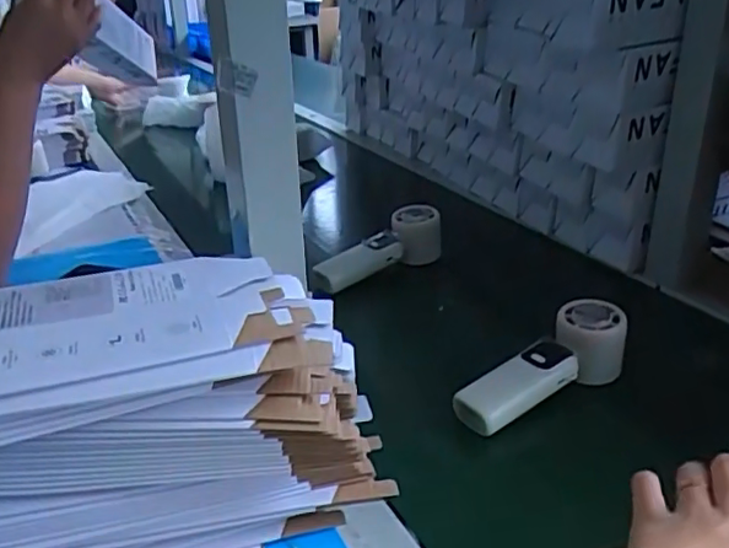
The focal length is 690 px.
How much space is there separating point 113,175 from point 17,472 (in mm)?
829

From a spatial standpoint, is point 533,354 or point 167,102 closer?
point 533,354

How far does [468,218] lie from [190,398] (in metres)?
0.52

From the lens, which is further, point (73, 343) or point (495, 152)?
point (495, 152)

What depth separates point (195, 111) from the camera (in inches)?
58.87

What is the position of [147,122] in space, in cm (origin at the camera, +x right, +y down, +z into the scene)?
(-49.0, -34.3, 155.9)

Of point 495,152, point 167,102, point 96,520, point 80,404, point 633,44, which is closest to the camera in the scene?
point 80,404

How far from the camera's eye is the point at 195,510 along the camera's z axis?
1.310ft

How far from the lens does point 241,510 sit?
0.41 metres

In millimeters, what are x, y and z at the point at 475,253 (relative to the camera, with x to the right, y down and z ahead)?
(133, -24, 828)

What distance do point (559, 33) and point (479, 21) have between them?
20.6cm

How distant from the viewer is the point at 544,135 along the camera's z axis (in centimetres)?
80.9

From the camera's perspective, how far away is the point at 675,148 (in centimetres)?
71.0

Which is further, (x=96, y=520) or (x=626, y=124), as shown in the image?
(x=626, y=124)

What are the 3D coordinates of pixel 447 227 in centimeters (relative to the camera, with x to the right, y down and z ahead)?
(9.8, -5.5, 81.8)

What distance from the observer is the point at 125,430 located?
36.5cm

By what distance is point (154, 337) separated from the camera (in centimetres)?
38.1

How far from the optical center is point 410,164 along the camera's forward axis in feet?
3.92

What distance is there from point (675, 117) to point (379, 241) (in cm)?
33.9

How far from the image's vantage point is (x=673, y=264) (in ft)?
2.44

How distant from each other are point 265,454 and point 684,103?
1.825 feet

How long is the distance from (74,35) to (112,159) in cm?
47.1

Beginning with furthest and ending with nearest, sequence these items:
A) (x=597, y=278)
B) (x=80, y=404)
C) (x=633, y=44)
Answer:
(x=597, y=278)
(x=633, y=44)
(x=80, y=404)
